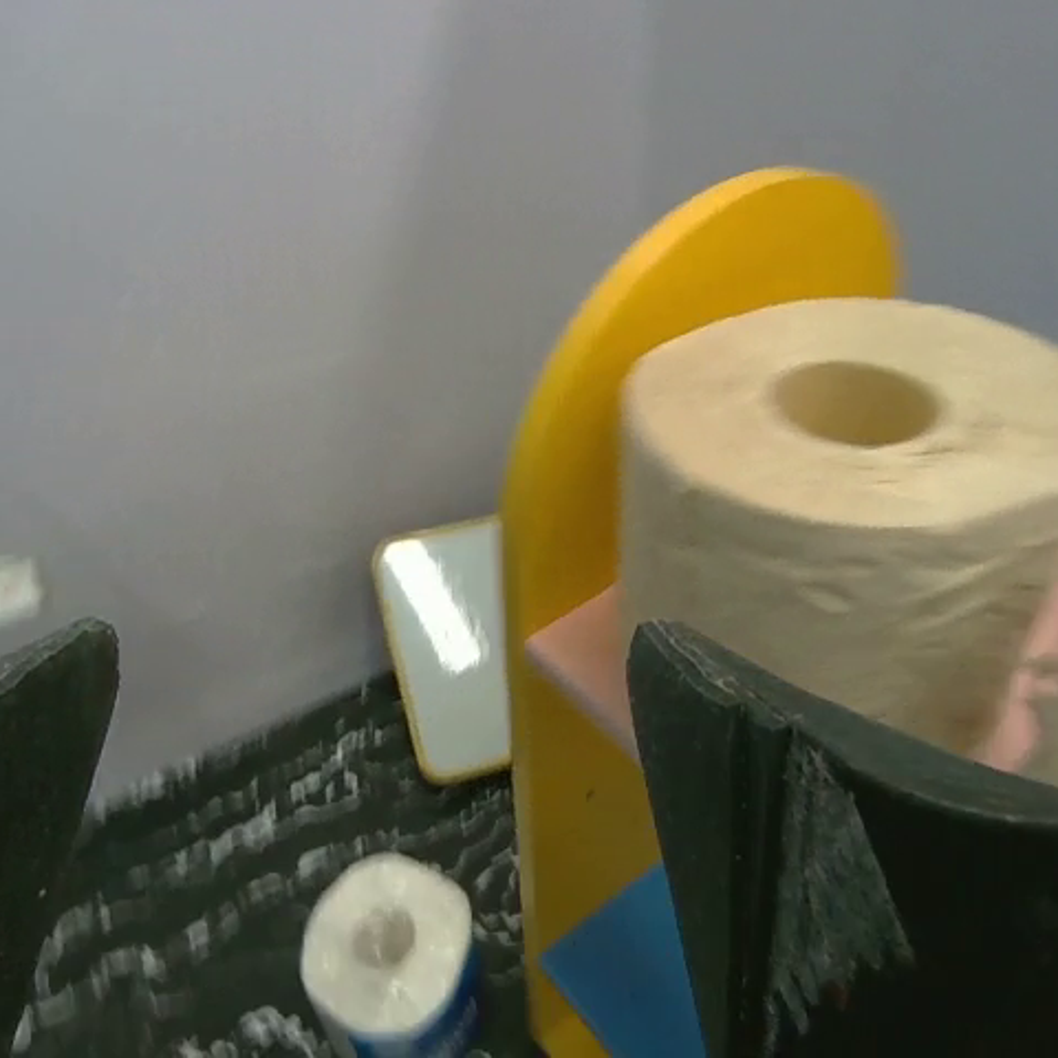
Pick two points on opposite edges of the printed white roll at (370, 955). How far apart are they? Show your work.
Actual size ≈ 10.8 cm
Endpoints: (303, 955), (474, 955)
Size in the image = 474 - 303 = 171 px
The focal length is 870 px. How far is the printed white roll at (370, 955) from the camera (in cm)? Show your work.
Depth = focal length × actual size / size in the image = 870 × 10.8 / 171 = 54.9 cm
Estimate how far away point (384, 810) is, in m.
0.745
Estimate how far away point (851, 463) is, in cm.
20.3
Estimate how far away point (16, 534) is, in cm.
61.3
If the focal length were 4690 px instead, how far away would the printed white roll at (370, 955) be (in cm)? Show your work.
Depth = focal length × actual size / size in the image = 4690 × 10.8 / 171 = 296.2 cm
